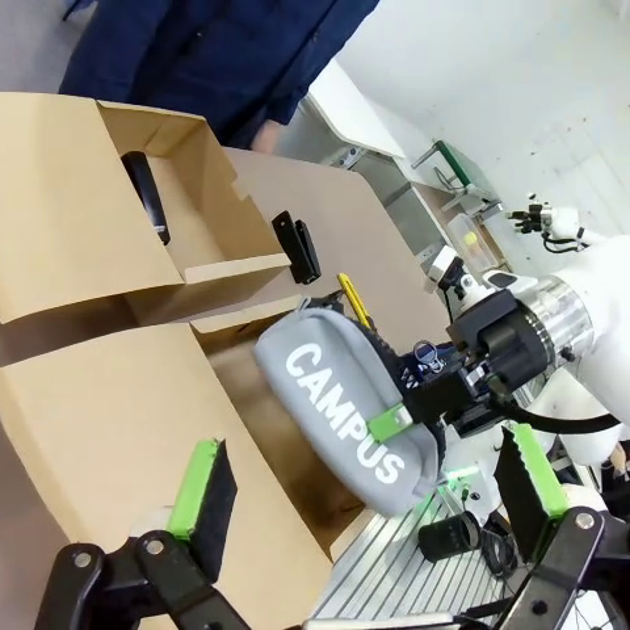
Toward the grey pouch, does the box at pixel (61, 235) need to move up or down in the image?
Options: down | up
down
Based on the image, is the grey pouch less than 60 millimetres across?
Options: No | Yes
No
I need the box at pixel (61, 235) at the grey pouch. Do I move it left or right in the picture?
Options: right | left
right
